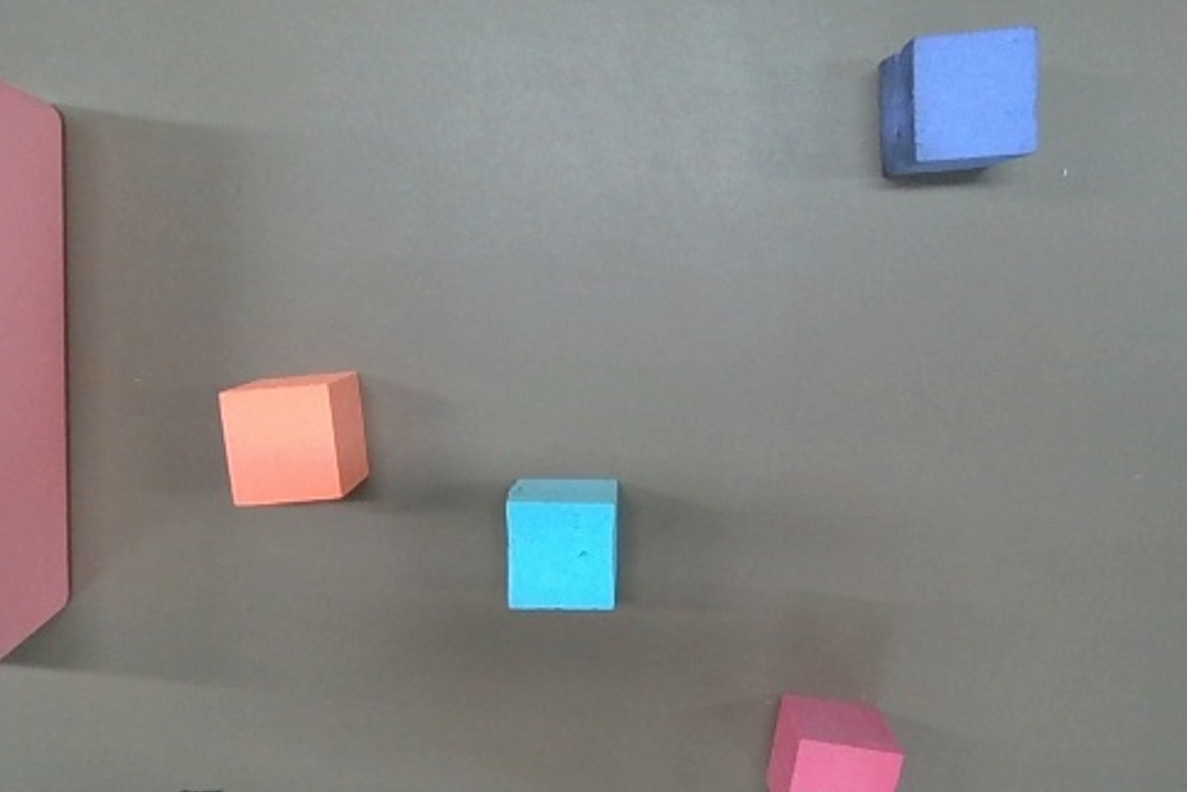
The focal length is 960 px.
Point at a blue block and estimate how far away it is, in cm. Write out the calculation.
Position in the image: (962, 92)
Opposite edges: (880, 108), (1034, 95)
Span in pixels = √((1034 − 880)² + (108 − 95)²) = 155 px
Actual span ≈ 7.5 cm
Depth = focal length × actual span / span in pixels = 960 × 7.5 / 155 = 46.5 cm
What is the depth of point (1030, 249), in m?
0.528
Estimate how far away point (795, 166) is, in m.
0.525
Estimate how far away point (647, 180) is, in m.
0.530
